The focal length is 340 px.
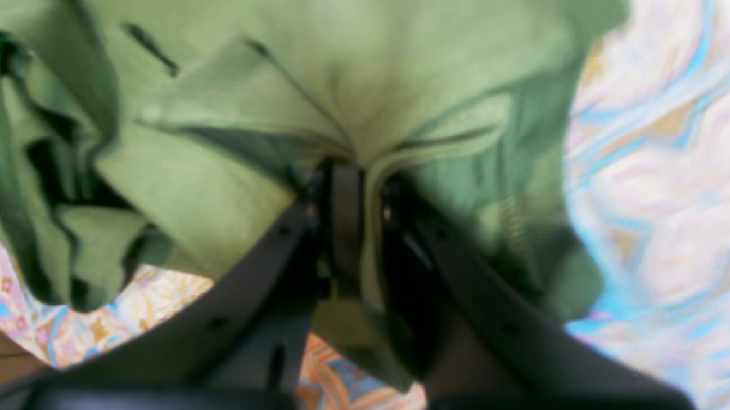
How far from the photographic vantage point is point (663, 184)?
0.489ft

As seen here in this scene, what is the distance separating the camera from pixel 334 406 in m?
0.20

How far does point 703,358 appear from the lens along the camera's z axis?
153mm

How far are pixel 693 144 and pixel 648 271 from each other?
58 mm

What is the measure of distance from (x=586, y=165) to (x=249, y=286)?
0.15m

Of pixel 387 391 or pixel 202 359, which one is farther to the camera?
pixel 387 391

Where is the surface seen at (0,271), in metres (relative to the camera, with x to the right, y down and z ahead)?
(-0.286, 0.052, 0.259)

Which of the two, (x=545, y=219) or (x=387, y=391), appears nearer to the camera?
(x=545, y=219)

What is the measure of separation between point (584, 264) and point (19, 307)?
1.252 feet

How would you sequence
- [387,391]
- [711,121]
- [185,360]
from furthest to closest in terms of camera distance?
[387,391]
[711,121]
[185,360]

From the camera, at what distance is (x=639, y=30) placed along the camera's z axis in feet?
0.47

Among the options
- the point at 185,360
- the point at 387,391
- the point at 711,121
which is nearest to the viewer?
the point at 185,360

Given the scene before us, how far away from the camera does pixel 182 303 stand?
21.7 cm

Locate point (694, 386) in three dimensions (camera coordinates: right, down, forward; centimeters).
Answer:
(15.1, 8.3, 15.5)

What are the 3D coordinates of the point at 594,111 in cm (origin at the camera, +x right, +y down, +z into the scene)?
(10.2, -4.1, 15.2)

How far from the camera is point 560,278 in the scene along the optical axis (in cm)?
14.6

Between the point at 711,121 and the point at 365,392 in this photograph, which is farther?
the point at 365,392

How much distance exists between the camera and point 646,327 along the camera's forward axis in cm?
15.7

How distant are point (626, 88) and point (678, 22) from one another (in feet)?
0.10

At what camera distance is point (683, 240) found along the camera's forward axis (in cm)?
15.0

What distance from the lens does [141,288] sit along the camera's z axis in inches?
8.83

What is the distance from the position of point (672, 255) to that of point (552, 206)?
60 millimetres

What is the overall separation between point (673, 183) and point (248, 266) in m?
0.18
